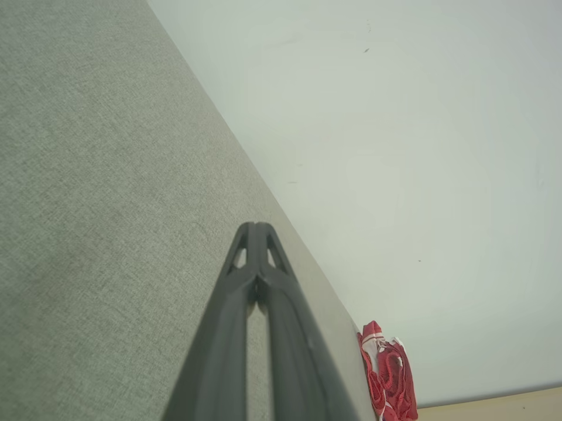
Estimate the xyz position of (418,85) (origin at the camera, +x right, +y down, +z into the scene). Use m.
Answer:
(0.258, -0.236, 0.575)

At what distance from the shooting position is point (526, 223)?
719 mm

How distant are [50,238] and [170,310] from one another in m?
0.09

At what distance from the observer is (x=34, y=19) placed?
0.595 ft

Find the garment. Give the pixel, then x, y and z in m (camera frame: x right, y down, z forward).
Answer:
[390,375], at (0.222, 0.336, 0.586)

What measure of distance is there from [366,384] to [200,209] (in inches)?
21.03

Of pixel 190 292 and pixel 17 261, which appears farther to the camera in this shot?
pixel 190 292

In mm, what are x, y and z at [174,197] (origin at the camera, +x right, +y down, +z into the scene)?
(-92, -11, 239)

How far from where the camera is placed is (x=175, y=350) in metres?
0.18

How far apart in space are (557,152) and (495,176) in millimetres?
108

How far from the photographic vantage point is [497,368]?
100.0 centimetres

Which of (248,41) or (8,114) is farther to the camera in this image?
(248,41)

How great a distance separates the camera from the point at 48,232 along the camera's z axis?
5.33 inches

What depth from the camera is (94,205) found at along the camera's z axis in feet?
0.54

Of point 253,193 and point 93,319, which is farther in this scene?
point 253,193

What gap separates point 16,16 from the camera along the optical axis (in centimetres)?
16.7

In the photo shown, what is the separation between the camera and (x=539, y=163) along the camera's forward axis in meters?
0.63

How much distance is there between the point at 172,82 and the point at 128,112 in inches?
5.41
